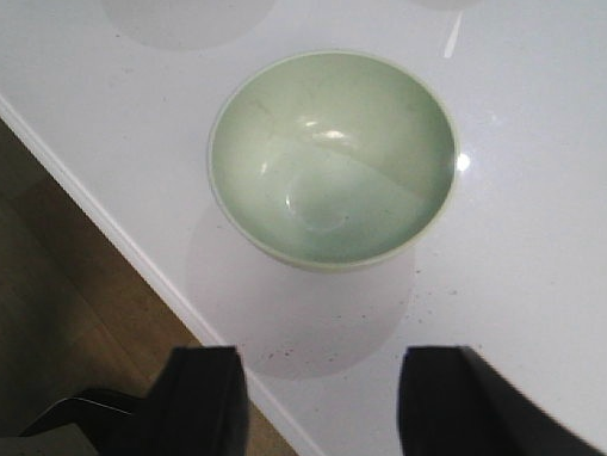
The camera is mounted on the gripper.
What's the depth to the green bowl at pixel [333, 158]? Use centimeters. 35 centimeters or so.
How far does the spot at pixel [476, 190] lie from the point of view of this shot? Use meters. Its depth is about 0.35 meters.
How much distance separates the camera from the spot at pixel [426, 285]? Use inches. The depth is 13 inches.
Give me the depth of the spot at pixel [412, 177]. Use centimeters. Roughly 32 centimeters.
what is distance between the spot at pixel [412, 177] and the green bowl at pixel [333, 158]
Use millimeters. Roughly 51 millimeters in a straight line.
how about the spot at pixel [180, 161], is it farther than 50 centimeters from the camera no
